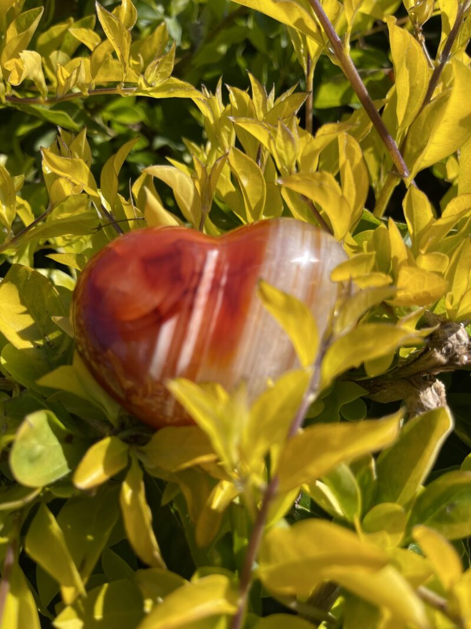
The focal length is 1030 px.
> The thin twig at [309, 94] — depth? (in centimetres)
30.1 centimetres.
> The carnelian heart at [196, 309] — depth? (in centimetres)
23.5 centimetres.
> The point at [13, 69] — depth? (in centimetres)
31.8 centimetres.
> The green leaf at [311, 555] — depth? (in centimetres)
20.4 centimetres.
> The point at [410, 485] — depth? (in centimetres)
24.5 centimetres.
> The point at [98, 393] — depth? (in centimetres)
25.1 centimetres.
